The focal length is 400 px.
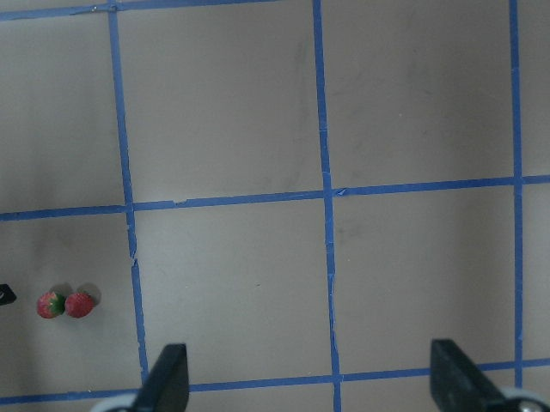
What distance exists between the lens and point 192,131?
48.2 cm

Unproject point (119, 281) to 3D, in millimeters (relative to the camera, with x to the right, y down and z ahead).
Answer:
(-195, 93, 496)

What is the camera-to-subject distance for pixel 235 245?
49.5cm

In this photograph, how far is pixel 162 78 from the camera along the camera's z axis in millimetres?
476

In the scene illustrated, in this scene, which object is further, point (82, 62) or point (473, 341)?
point (473, 341)

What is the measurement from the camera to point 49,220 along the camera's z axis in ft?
1.60

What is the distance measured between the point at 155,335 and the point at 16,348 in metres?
0.18

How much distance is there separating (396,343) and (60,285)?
429mm

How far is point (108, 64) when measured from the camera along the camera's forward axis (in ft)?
1.55

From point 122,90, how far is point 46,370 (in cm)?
36.5

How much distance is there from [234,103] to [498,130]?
1.066ft

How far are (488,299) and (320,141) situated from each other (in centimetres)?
29.4

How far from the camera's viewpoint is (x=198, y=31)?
18.59 inches

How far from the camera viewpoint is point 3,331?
0.50 meters

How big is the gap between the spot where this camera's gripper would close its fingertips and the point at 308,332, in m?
0.36

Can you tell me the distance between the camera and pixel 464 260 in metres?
0.50

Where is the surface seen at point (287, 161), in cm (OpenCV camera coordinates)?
(1.4, -5.6, 48.7)

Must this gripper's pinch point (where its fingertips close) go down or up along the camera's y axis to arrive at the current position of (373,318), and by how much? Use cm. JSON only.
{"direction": "down", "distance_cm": 8.4}

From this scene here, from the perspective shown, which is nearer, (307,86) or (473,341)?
(307,86)

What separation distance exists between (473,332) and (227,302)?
31.8cm

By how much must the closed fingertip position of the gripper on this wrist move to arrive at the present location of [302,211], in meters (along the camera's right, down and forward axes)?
(0.020, -0.053, 0.333)

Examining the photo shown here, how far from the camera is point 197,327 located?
1.651ft

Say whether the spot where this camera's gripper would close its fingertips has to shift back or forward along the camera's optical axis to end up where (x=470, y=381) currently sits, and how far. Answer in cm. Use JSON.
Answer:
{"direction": "back", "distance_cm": 4.5}

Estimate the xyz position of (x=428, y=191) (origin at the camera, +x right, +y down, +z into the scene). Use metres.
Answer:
(0.188, -0.019, 0.493)
